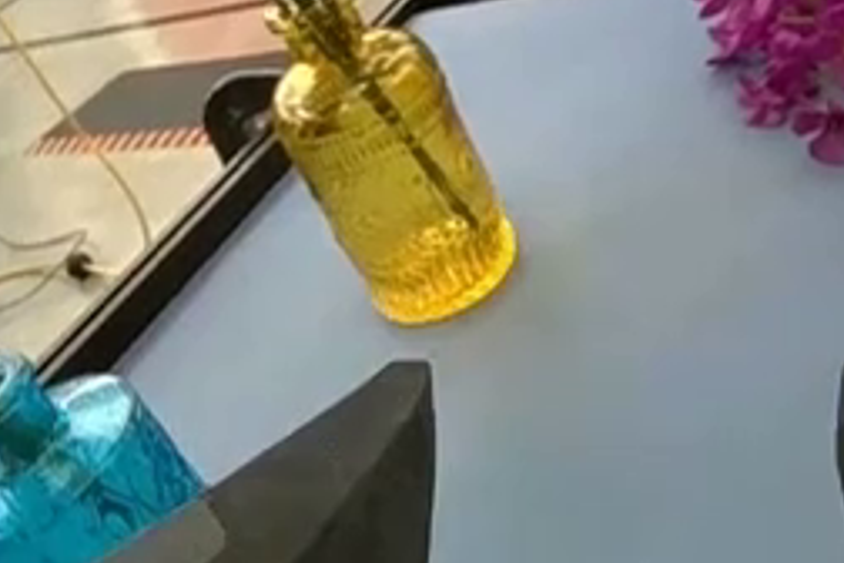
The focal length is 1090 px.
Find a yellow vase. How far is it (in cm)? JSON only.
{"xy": [366, 112], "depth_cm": 37.9}
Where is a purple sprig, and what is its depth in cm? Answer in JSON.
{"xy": [795, 25], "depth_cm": 45.7}
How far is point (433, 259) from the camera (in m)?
0.410
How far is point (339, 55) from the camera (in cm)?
37.7
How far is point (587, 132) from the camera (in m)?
0.493
